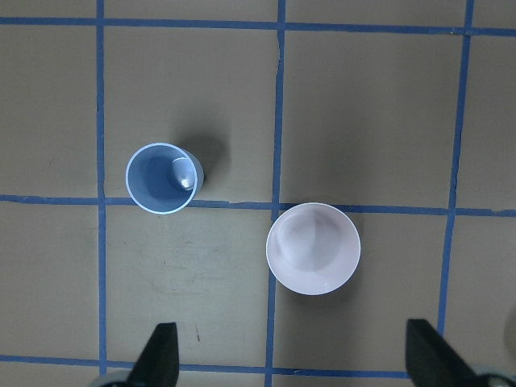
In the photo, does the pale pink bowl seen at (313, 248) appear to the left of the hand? no
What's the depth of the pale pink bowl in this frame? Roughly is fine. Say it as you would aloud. fifty-two centimetres
